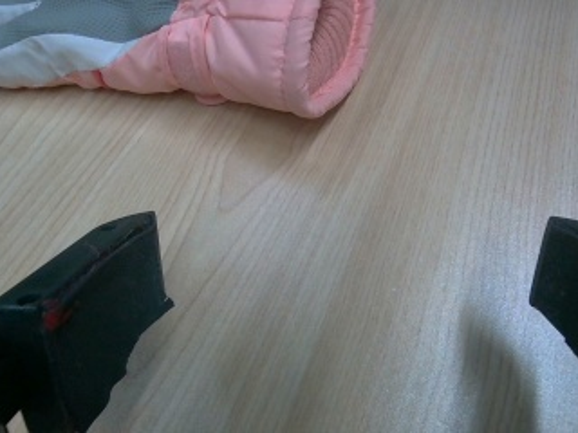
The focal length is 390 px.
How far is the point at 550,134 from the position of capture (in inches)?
5.48

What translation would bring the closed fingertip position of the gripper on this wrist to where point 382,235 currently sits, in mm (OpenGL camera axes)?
(15, 1, -15)

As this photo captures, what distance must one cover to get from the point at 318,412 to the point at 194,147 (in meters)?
0.11

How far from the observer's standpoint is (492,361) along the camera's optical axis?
0.10m

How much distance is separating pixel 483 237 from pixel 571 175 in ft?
0.14

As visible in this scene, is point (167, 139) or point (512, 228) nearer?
point (512, 228)

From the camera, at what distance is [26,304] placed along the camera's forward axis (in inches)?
2.38

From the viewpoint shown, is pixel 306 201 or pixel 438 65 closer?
pixel 306 201

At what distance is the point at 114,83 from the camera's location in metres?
0.17

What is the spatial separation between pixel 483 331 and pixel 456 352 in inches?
0.41

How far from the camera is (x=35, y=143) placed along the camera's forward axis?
176 mm

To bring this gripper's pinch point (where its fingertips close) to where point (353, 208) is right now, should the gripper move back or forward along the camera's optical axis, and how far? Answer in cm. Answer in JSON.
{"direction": "forward", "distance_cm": 2.2}

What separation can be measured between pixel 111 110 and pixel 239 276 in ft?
0.35

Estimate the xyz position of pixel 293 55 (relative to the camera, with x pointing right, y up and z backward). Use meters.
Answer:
(0.002, 0.053, -0.129)

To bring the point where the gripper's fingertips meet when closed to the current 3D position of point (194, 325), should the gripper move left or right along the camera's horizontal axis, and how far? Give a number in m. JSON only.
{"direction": "left", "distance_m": 0.045}

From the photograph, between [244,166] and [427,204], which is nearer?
[427,204]

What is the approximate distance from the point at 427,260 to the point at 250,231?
0.194 feet

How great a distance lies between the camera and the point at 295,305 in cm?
11.9

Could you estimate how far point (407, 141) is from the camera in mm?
147

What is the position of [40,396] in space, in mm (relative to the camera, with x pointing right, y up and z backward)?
(-39, -28, -63)

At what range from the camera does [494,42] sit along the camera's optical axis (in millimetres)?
171

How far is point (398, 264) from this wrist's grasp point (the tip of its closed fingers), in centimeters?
2.1

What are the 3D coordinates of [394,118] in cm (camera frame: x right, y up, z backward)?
(4.2, 3.9, -15.4)

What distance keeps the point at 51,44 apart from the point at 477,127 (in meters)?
0.18

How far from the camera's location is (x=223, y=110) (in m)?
0.17
